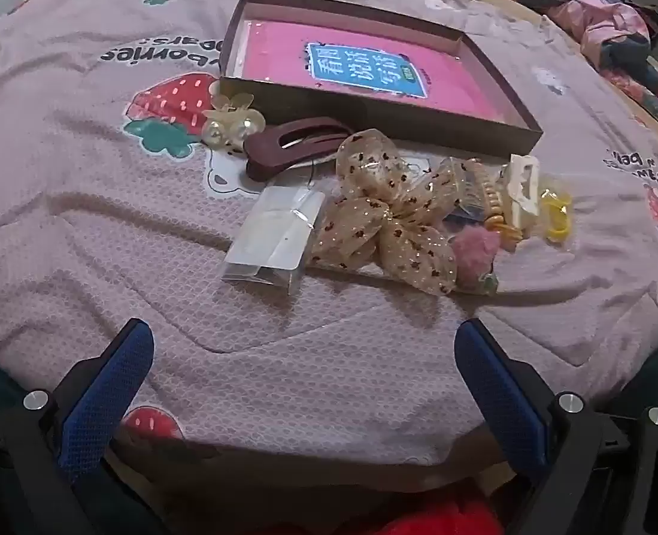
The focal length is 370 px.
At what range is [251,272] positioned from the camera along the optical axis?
0.638 feet

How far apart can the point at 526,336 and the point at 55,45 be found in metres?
0.520

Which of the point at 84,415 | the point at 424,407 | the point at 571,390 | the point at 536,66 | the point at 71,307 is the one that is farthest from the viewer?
the point at 536,66

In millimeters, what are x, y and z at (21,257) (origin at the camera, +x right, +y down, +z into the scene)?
(-183, 1, 165)

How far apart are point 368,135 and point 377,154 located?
0.51 inches

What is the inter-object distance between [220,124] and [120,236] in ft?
0.347

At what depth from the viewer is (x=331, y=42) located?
0.368m

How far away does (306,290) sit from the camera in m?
0.203

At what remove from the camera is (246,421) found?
0.554 feet

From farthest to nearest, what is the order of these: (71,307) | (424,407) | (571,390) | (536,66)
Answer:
(536,66) > (571,390) > (424,407) > (71,307)

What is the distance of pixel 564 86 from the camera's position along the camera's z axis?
0.462 meters

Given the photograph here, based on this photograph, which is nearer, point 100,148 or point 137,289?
point 137,289

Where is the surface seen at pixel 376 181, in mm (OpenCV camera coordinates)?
(30, -52, 219)

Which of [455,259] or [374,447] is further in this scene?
[455,259]

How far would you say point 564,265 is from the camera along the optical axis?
256mm

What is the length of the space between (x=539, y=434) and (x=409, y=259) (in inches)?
5.71

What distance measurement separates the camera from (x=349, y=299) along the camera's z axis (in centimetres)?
20.7

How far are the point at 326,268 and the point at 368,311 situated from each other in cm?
3.5

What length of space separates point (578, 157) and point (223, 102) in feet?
1.315

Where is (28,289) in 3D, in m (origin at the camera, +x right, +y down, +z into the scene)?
(-0.170, 0.018, 0.159)

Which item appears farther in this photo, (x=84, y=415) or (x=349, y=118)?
(x=349, y=118)

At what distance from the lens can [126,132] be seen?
22.3 cm

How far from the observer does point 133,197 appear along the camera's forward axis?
0.672ft
